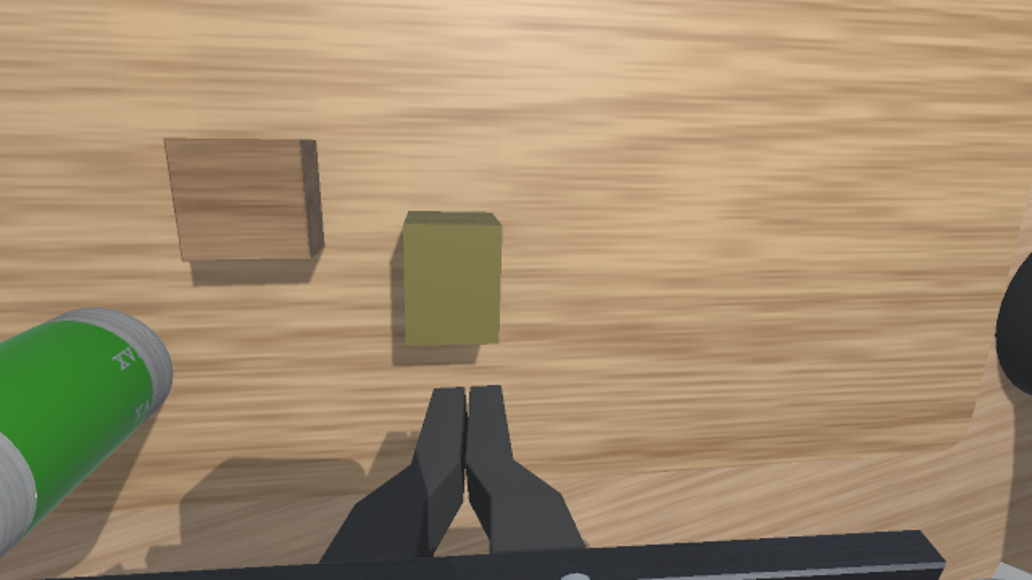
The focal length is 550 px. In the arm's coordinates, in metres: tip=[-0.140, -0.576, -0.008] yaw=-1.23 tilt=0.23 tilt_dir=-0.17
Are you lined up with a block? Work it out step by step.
Block: at (452, 277)
Where the gripper would land: (459, 329)
Offset right in the image ≈ -0.001 m
Offset up in the image ≈ 0.017 m
Image right, in the arm's axes = (cos(yaw), sin(yaw)) = (cos(-1.23), sin(-1.23)) = (0.334, -0.942)
Image up, in the arm's axes = (-sin(yaw), cos(yaw)) = (0.942, 0.334)
Move = offset right × image right + offset up × image up = -0.001 × (0.334, -0.942) + 0.017 × (0.942, 0.334) = (0.016, 0.007) m
Target = tip + move = (-0.140, -0.576) + (0.016, 0.007) = (-0.124, -0.569) m
Distance to move = √(0.016² + 0.007²) = 0.017 m
Lined up (within 0.02 m)? 0.017 < 0.02, so yes
